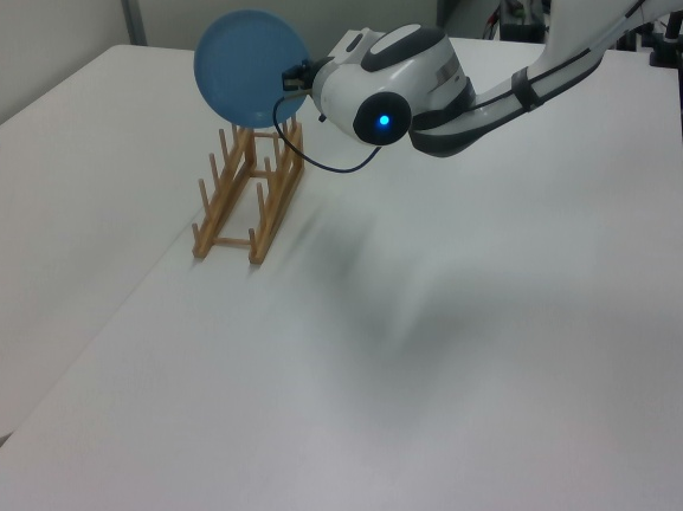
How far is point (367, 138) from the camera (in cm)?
88.4
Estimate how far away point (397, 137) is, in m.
0.89
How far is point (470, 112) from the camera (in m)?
0.93
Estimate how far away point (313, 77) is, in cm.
103.6
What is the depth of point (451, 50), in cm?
90.9
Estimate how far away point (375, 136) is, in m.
0.88
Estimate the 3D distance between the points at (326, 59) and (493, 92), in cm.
24.6
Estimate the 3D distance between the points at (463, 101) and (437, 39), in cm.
8.7
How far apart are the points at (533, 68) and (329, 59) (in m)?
0.28
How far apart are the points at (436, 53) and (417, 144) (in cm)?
13.7
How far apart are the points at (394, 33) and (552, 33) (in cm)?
19.2
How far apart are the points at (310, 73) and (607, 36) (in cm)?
40.3
